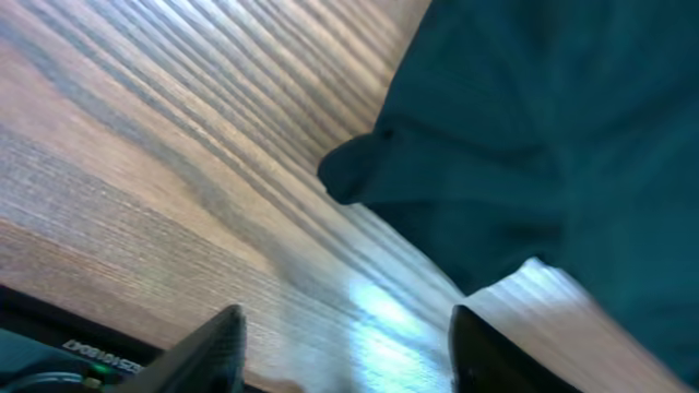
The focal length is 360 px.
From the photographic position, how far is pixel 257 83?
17.3 cm

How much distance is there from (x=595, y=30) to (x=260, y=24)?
18.0cm

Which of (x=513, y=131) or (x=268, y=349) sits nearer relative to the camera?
(x=513, y=131)

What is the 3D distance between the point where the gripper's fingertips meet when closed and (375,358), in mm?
183

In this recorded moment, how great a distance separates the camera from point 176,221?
192 millimetres

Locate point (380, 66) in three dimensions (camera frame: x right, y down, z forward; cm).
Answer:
(1.5, -6.7, 18.0)

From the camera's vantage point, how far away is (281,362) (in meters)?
0.24

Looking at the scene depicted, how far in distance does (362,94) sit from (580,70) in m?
0.13

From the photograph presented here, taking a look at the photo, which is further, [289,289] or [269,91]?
[289,289]

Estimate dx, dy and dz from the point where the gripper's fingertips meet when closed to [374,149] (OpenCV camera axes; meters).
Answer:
(0.014, -0.060, 0.101)

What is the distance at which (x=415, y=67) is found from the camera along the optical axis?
0.603ft

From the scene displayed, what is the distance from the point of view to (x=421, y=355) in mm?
264

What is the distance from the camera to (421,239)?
0.23 metres

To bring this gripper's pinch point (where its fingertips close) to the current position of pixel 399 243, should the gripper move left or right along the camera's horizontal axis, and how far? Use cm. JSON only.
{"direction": "right", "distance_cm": 3.1}

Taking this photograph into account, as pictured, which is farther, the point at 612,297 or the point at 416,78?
the point at 612,297

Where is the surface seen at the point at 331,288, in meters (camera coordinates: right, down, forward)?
(-0.012, 0.058, 0.227)

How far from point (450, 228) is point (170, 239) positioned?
0.17 meters

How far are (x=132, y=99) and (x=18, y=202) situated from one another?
7.9 cm

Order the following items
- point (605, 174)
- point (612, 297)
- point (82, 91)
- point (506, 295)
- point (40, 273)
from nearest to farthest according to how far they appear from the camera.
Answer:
point (82, 91) → point (40, 273) → point (605, 174) → point (506, 295) → point (612, 297)

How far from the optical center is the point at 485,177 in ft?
0.71

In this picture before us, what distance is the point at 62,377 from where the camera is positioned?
0.18 meters

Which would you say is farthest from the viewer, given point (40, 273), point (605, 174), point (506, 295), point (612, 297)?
point (612, 297)

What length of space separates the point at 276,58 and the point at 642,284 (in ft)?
1.05

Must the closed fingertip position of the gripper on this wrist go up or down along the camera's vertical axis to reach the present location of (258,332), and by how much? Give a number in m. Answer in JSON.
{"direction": "down", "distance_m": 0.054}

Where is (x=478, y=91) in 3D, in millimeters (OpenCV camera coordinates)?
(71, -59, 195)

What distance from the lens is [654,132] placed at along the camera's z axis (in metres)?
0.23

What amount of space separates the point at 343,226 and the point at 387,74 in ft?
0.29
